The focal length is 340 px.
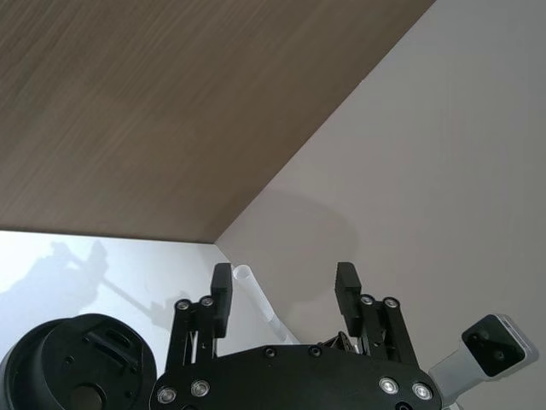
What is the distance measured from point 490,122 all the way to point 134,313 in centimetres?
67.7

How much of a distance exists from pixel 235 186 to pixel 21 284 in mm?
429

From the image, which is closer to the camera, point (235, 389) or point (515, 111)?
point (235, 389)

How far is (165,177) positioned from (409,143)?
0.48 m

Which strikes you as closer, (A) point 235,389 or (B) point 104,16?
(A) point 235,389

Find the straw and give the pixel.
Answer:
(257, 299)

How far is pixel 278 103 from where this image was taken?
586 millimetres

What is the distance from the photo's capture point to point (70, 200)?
0.41 metres

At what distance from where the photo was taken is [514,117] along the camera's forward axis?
0.60 metres

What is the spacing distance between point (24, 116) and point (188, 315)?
0.27m

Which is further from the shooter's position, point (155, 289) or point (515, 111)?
point (515, 111)

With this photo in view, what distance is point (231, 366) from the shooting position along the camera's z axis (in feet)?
0.40

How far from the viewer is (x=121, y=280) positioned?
1.502 ft

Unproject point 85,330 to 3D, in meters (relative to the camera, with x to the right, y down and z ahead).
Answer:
(-0.113, 0.074, 0.202)

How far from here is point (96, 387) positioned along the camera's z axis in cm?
18.3

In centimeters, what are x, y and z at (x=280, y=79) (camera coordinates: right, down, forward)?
(1.3, -20.3, 53.6)

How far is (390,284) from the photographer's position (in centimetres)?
69.1

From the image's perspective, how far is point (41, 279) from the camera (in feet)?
1.17
